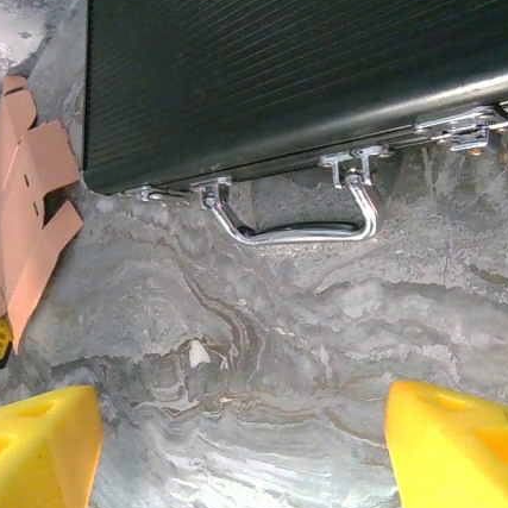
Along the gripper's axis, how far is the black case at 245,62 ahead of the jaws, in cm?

14.5 centimetres along the approach axis.

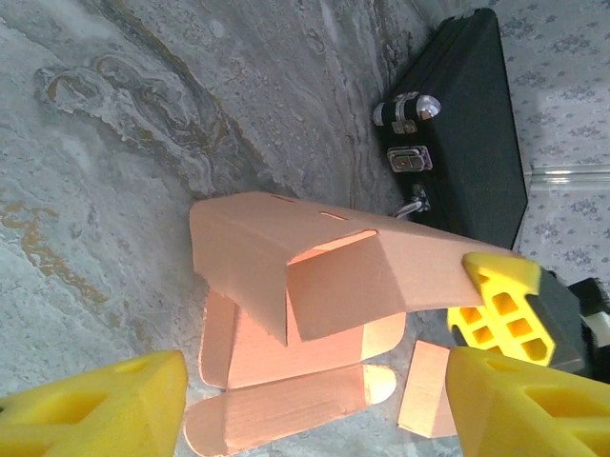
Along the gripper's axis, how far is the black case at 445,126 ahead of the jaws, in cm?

27.1 centimetres along the approach axis.

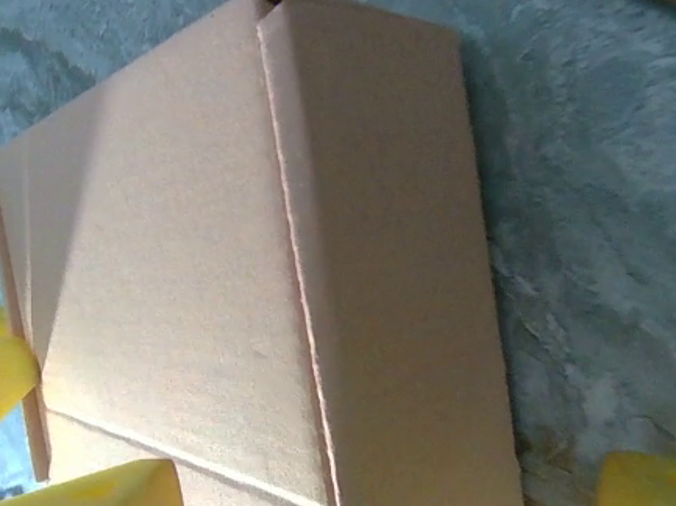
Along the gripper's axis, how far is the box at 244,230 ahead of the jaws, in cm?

1.5 centimetres along the approach axis.

